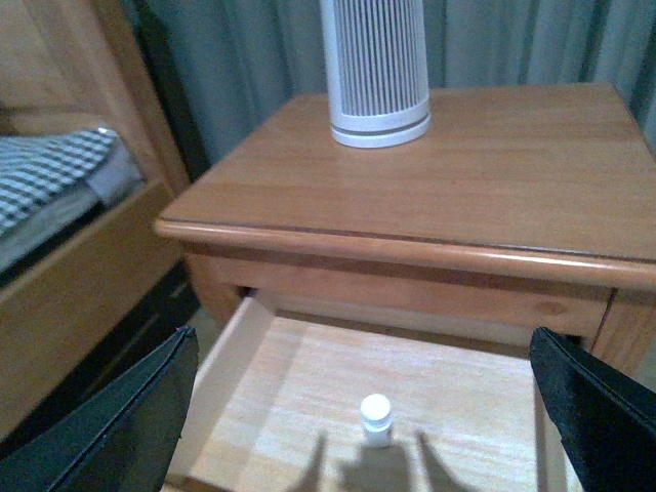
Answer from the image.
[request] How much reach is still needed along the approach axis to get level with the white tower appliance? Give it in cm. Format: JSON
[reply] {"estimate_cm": 40.9}
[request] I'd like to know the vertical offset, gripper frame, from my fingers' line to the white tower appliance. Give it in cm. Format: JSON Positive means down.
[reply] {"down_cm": -4.6}
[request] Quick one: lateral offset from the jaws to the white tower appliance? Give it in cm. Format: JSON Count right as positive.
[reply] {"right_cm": 4.0}
